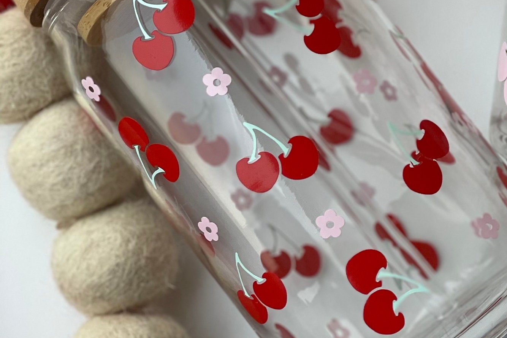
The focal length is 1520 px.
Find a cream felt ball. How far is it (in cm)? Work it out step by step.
Location: (67, 164)
Edge pixels: (19, 131), (119, 198)
Apparent size = sqrt((119 - 19)^2 + (198 - 131)^2) = 120 px
Physical size: about 3.3 cm
Distance = focal length * physical size / apparent size = 1520 * 3.3 / 120 = 41.8 cm
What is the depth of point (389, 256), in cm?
41.6
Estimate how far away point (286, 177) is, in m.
0.40
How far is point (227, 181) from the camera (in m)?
0.41
